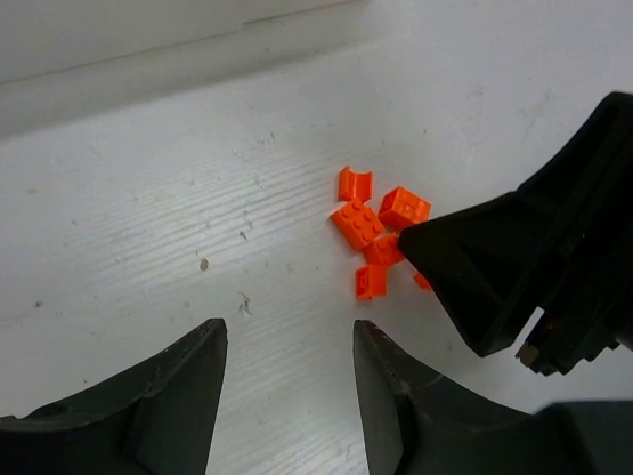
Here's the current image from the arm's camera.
Need depth of the small smooth orange brick at (372, 274) from the camera. Give it in cm. Write numbers in words. -> Twenty-three centimetres.
Give me the range from the camera to the small orange lego at (403, 210). Give it in cm. Write numbers in words. -> Twenty-four centimetres.
Is the small smooth orange brick at (372, 274) more than 2.6 centimetres in width? Answer yes or no. -> No.
